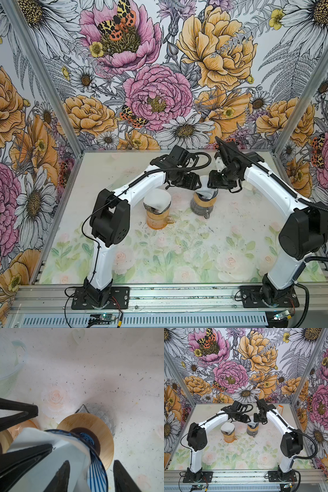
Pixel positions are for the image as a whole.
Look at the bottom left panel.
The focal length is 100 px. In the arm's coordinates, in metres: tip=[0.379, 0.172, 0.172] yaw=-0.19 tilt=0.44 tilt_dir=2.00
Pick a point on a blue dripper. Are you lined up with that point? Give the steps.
Blue dripper: at (97, 477)
Going straight down, the gripper lands at: (99, 442)
Gap right in the picture: about 0.007 m (as if seen from straight overhead; perspective puts the point's pixel left of the landing spot)
Gap up in the picture: about -0.014 m
Picture right, in the arm's axes = (cos(yaw), sin(yaw)) = (cos(-0.19), sin(-0.19)) = (0.982, -0.189)
Picture up, in the arm's axes = (-sin(yaw), cos(yaw)) = (0.189, 0.982)
Move = gap right * picture right + gap up * picture up = 0.007 * (0.982, -0.189) + (-0.014) * (0.189, 0.982) = (0.004, -0.015) m
Target = tip + move = (0.379, 0.172) + (0.004, -0.015) = (0.383, 0.157) m
Distance to move = sqrt(0.004^2 + (-0.015)^2) = 0.016 m
Lined up (within 0.02 m)? 0.016 < 0.02, so yes
